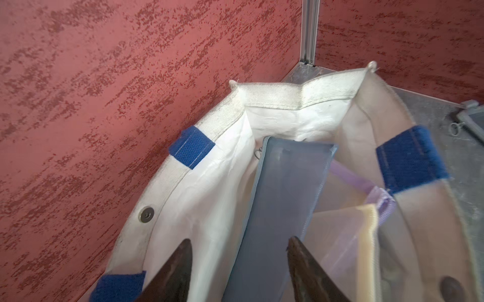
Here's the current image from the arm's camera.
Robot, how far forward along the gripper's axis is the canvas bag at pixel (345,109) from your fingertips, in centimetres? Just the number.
11.8
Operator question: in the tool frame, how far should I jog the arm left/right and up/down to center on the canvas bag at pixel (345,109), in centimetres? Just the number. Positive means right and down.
[11.3, -4.2]
